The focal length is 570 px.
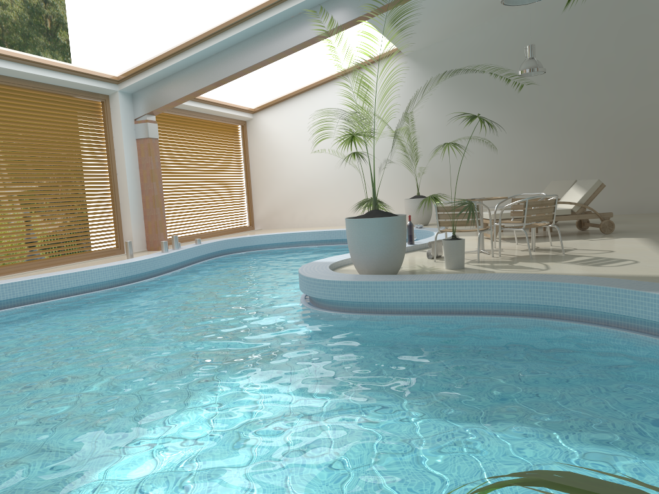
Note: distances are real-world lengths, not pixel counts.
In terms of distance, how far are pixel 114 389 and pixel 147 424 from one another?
752mm

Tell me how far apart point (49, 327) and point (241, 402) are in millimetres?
3451

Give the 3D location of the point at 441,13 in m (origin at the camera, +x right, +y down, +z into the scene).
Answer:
(2.31, -4.82, 11.76)

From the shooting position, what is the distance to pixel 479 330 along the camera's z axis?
465cm

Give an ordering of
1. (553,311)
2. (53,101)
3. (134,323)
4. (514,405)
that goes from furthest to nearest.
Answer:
(53,101), (134,323), (553,311), (514,405)

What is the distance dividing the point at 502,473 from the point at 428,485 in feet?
1.04

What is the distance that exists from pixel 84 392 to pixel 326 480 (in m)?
2.09

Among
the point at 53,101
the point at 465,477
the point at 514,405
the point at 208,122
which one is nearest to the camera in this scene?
the point at 465,477

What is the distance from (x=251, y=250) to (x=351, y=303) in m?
7.20

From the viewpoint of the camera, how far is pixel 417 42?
1328 cm

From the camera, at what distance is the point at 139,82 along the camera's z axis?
34.6 feet

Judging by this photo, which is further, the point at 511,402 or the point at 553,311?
the point at 553,311

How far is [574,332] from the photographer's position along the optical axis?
14.4ft

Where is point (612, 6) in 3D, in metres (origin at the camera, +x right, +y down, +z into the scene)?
(6.12, -5.20, 12.36)

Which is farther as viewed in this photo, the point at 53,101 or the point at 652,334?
the point at 53,101

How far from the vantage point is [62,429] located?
124 inches

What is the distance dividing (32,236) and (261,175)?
23.8 ft

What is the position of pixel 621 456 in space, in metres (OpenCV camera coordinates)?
(1.25, 0.89, 2.44)

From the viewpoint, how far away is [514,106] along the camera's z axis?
43.6 ft

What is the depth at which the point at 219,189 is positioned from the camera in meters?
14.8

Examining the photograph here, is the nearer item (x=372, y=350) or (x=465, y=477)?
(x=465, y=477)

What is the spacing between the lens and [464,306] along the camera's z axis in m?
5.24

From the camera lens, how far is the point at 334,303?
18.9 feet
